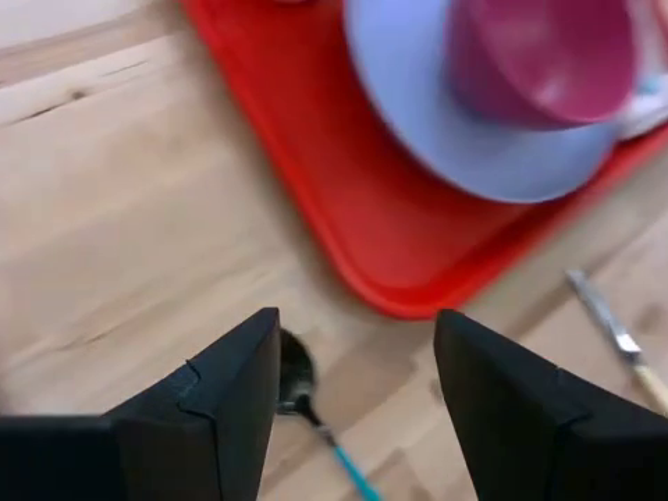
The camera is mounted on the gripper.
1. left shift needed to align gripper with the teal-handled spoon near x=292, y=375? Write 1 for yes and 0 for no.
1
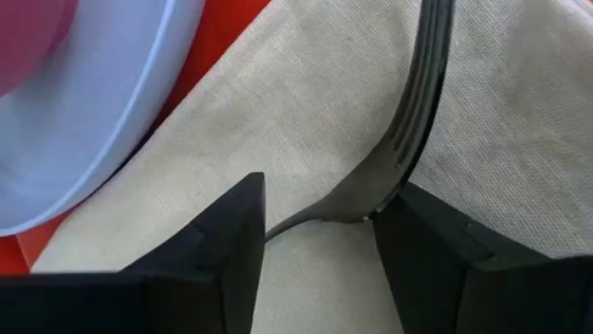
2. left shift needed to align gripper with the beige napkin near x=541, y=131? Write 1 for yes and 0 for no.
0
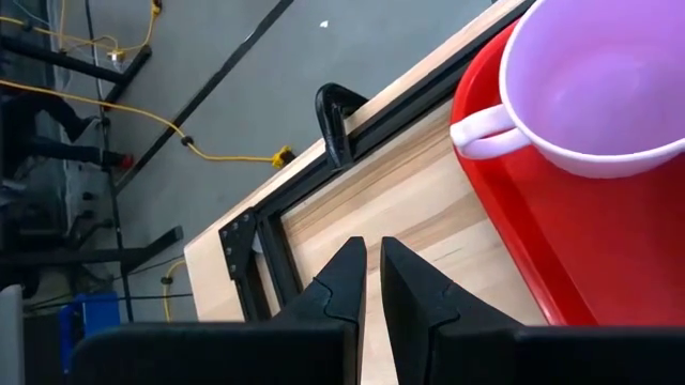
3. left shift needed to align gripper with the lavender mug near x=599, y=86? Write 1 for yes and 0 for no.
0
